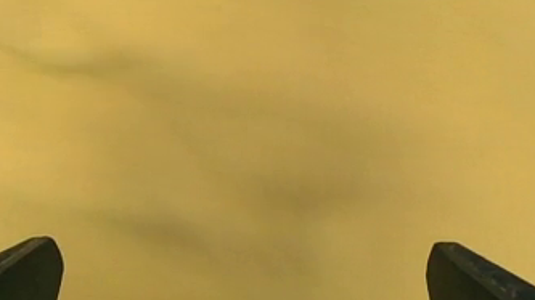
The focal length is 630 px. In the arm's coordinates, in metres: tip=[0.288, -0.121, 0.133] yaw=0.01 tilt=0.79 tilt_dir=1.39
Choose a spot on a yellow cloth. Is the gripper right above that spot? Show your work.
Yellow cloth: pixel (185, 34)
Going straight down, the gripper lands at: (202, 192)
Offset right in the image ≈ -0.006 m
Offset up in the image ≈ 0.066 m
Image right, in the arm's axes = (cos(yaw), sin(yaw)) = (cos(0.01), sin(0.01)) = (1.000, 0.010)
Image up, in the arm's axes = (-sin(yaw), cos(yaw)) = (-0.010, 1.000)
Move = offset right × image right + offset up × image up = -0.006 × (1.000, 0.010) + 0.066 × (-0.010, 1.000) = (-0.007, 0.066) m
Goal = tip + move = (0.288, -0.121) + (-0.007, 0.066) = (0.281, -0.055) m
Distance to move = √((-0.007)² + 0.066²) = 0.066 m
Lined up (within 0.02 m)? 0.066 ≥ 0.02, so no
